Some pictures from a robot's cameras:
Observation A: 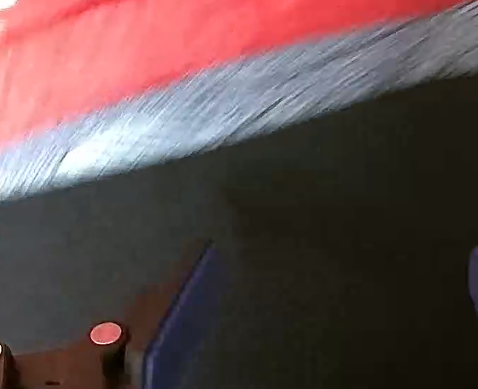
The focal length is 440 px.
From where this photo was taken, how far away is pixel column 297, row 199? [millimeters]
159
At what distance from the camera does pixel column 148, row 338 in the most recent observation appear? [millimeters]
86
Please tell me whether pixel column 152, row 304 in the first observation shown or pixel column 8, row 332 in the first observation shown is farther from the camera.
pixel column 8, row 332 in the first observation shown
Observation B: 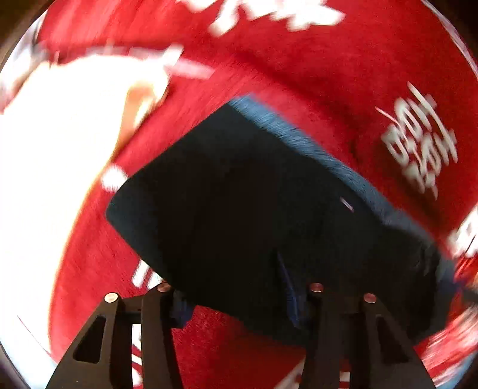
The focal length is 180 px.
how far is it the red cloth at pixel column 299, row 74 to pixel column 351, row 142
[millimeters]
123
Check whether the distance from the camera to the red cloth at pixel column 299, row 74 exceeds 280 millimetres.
Nope
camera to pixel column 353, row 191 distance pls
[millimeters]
165
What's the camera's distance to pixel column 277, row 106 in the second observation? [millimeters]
207
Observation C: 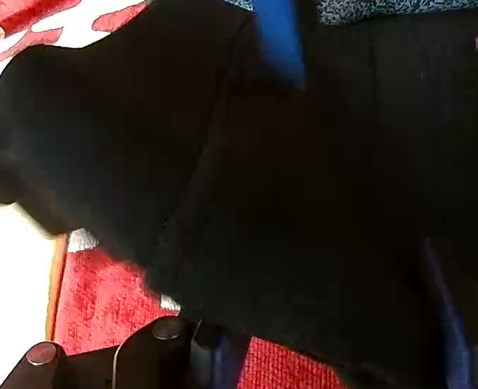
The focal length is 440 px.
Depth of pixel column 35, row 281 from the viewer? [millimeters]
205
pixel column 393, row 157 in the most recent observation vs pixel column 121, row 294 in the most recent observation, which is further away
pixel column 121, row 294 in the most recent observation
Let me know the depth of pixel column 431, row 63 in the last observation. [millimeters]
142
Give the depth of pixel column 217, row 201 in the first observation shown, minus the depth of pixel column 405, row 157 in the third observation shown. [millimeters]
33
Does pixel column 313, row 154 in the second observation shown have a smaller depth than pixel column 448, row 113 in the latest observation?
Nope
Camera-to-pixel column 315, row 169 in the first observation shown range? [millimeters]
158
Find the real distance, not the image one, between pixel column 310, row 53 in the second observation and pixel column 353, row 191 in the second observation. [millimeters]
156
